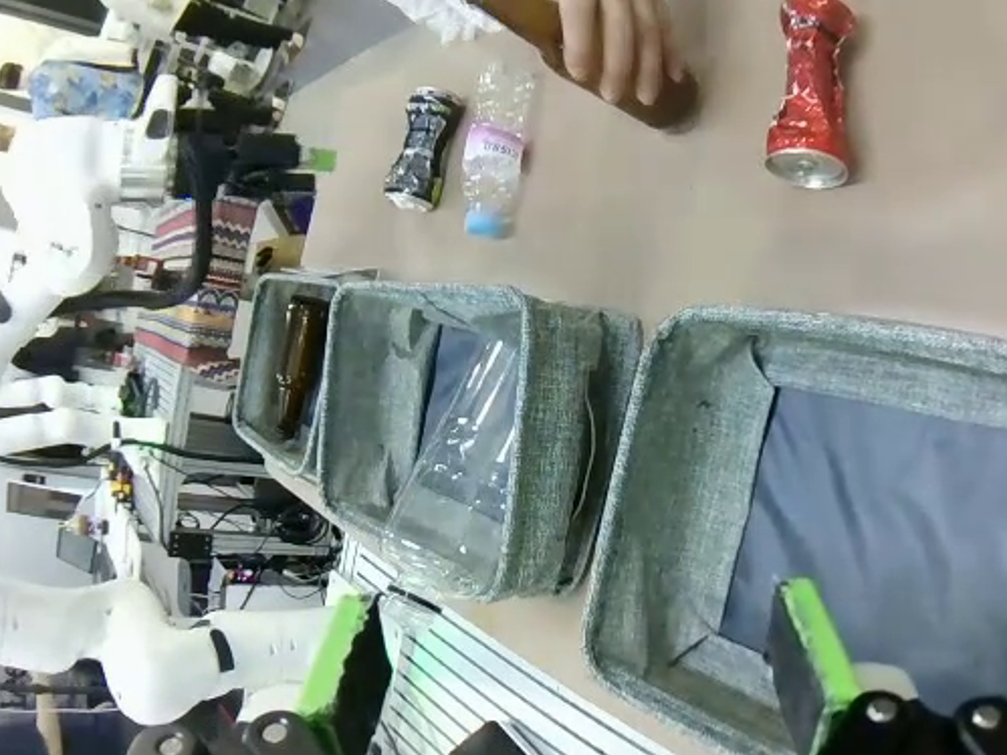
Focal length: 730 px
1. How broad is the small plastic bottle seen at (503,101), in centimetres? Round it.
around 6 cm
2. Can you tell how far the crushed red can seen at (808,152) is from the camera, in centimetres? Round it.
around 40 cm
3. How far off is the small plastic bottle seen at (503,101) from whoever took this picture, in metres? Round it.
around 0.68 m
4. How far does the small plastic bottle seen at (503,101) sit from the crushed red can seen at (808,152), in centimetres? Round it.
around 38 cm
